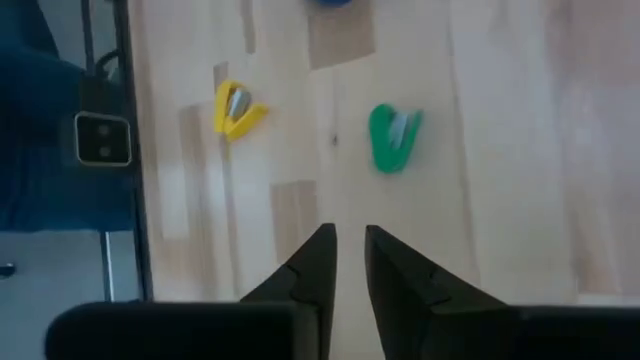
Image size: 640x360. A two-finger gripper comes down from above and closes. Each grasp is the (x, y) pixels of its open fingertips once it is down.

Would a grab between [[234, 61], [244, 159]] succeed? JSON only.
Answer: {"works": true}

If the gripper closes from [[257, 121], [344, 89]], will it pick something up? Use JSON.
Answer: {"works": false, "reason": "finger_hits_object"}

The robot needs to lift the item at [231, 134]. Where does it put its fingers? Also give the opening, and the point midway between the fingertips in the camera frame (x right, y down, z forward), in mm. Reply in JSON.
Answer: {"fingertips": [[229, 149], [246, 69]], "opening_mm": 61, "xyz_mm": [-62, -54, 246]}

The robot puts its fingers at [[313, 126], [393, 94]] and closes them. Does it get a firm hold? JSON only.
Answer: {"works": false, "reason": "slips"}

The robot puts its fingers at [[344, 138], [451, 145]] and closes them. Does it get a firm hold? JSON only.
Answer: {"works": true}

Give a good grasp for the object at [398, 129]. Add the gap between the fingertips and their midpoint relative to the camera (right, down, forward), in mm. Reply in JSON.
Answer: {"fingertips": [[358, 141], [436, 138]], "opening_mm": 46, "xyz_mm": [45, -25, 193]}

